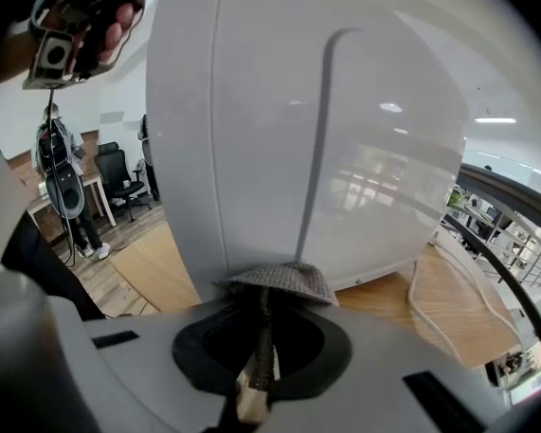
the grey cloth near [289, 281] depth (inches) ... 4
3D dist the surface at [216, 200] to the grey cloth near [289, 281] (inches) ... 3
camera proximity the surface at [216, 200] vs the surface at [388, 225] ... surface at [216, 200]
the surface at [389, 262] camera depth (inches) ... 5
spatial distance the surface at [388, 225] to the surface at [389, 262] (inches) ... 3
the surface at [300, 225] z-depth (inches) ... 3
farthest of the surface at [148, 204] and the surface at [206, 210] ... surface at [148, 204]
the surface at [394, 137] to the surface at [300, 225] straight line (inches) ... 3
